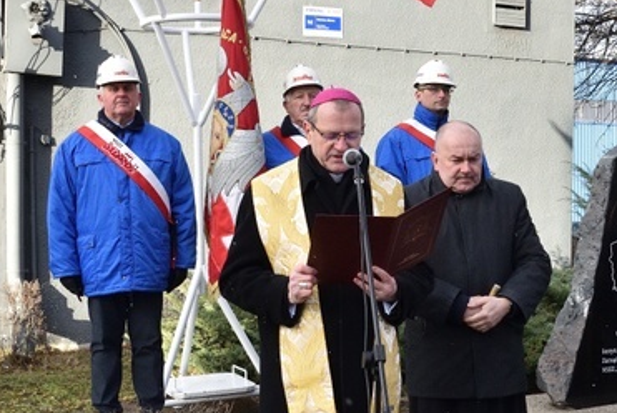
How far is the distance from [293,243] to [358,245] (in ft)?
1.24

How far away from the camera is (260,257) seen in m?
3.95

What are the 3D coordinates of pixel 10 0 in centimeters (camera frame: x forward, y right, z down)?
(1047, -277, -192)

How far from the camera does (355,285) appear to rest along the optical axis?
12.7ft

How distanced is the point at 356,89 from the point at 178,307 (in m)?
4.34

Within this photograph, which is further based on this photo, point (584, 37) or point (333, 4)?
point (584, 37)

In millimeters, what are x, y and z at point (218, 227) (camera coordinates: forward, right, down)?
(6556, -542, 130)

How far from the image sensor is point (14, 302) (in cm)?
1011

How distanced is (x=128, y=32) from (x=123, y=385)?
4.26 m

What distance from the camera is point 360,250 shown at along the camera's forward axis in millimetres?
3597

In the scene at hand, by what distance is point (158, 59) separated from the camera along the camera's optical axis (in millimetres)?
11347

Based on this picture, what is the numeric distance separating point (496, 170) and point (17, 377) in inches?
234

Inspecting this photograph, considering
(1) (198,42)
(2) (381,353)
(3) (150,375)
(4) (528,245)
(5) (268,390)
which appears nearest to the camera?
(2) (381,353)

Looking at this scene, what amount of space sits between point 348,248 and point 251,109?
10.4ft

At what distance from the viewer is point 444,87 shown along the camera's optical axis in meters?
6.92

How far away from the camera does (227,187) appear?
6.59 metres

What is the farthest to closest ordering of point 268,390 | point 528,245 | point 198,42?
point 198,42 > point 528,245 > point 268,390

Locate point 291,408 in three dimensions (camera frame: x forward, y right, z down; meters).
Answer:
(3.84, -0.06, 0.74)

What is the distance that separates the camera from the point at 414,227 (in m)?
3.59

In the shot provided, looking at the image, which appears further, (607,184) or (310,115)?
(607,184)

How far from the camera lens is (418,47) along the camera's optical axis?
12.2 metres

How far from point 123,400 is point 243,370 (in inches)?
37.4

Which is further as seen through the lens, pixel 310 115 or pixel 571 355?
pixel 571 355
